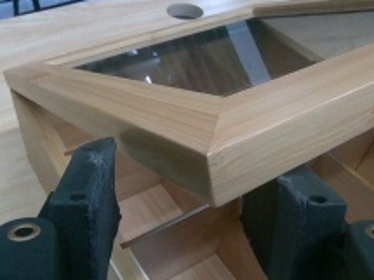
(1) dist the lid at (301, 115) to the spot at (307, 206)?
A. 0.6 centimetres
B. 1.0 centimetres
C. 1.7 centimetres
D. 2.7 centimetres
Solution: D. 2.7 centimetres
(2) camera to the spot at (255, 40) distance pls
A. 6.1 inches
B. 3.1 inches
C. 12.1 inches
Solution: C. 12.1 inches
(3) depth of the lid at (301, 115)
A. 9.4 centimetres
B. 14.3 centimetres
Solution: A. 9.4 centimetres
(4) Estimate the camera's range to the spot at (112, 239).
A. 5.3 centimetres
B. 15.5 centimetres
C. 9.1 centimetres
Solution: C. 9.1 centimetres
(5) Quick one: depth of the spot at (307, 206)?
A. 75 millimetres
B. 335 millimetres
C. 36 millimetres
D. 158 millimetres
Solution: A. 75 millimetres
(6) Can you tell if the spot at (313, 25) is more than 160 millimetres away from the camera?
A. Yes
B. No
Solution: A. Yes
